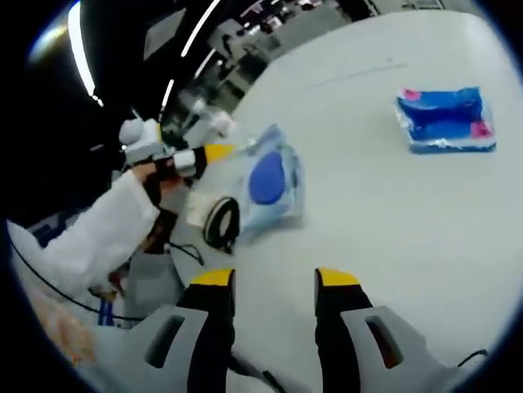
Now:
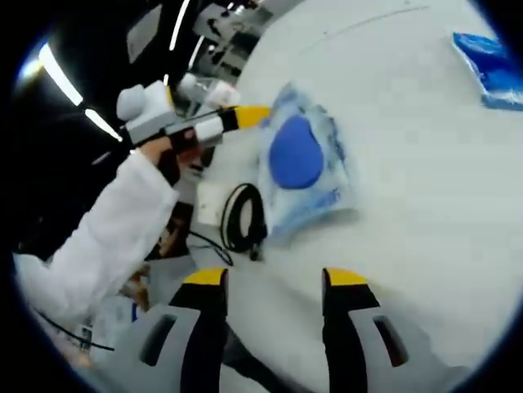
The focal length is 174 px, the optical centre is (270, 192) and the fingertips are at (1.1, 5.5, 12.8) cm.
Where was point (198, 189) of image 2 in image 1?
[188, 196]
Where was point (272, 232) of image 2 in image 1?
[241, 234]
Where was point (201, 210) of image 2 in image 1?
[189, 213]
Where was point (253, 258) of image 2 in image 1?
[227, 252]
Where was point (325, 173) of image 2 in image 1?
[284, 195]
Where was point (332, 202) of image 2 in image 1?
[282, 213]
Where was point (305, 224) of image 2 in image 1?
[264, 228]
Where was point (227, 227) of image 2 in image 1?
[209, 229]
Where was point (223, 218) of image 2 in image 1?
[207, 222]
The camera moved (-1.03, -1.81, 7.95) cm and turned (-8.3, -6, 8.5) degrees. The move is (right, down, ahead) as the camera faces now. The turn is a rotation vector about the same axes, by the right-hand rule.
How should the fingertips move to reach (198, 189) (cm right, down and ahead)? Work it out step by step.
Same point in image 1: (188, 196)
Lens distortion: too large to triangulate
Depth ≈ 32.2 cm
Right of the camera ≈ -14.1 cm
Down from the camera ≈ -0.5 cm
Offset = (right, down, depth) − fingertips = (-14.1, -0.5, 32.2) − (1.1, 5.5, 12.8) = (-15.2, -6.0, 19.4) cm
Between the fingers? no
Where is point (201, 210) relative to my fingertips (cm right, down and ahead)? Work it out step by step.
Same point in image 1: (189, 213)
Lens distortion: too large to triangulate
Depth ≈ 31.2 cm
Right of the camera ≈ -13.2 cm
Down from the camera ≈ 3.6 cm
Offset = (right, down, depth) − fingertips = (-13.2, 3.6, 31.2) − (1.1, 5.5, 12.8) = (-14.3, -1.9, 18.4) cm
Between the fingers? no
